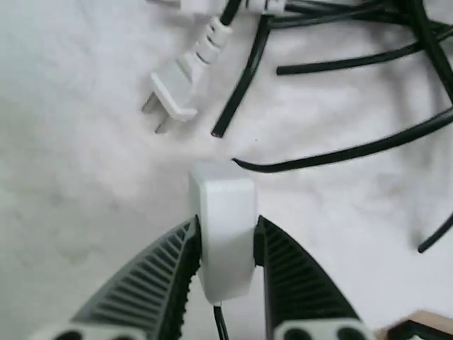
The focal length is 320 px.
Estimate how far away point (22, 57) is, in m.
0.146
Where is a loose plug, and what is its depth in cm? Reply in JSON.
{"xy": [178, 89], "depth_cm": 13.5}
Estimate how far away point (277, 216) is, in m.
0.159
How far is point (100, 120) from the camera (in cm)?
15.2
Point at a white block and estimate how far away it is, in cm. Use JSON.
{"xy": [225, 199], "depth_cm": 10.9}
